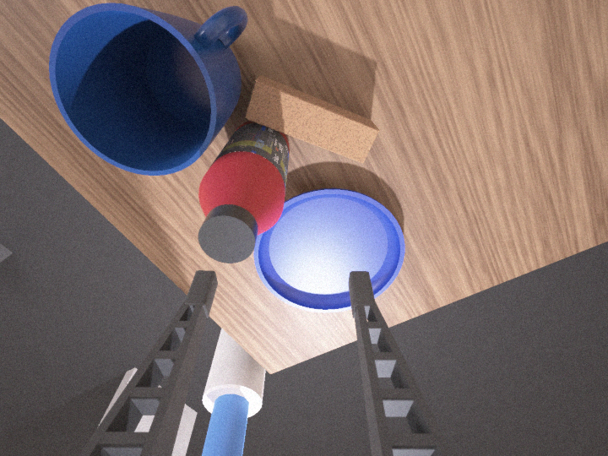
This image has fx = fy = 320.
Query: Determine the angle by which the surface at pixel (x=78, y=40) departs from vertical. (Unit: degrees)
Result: 1 degree
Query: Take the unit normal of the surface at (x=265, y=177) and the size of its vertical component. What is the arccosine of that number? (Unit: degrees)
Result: 65 degrees
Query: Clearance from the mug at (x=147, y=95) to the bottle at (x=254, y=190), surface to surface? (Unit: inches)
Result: 0.4 inches
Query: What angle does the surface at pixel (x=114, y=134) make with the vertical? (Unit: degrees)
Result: 1 degree
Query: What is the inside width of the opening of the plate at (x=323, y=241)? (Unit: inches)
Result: 6.1 inches
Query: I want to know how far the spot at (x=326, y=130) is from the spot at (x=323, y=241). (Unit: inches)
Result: 5.3 inches
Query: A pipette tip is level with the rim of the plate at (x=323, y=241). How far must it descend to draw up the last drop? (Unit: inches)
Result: 0.5 inches
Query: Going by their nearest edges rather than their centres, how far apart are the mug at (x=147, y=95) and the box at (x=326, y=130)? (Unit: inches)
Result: 0.4 inches
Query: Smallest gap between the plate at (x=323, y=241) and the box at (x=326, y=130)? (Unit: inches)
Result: 1.4 inches
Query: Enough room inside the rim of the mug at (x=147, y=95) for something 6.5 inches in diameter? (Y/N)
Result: N
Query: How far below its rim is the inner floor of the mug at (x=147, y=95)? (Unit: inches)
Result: 4.3 inches
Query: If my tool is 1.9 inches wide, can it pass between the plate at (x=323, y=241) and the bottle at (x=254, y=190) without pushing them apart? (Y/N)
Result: N
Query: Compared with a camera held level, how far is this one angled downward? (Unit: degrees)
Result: 59 degrees
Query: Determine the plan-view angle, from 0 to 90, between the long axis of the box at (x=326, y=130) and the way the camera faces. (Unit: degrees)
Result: 69 degrees
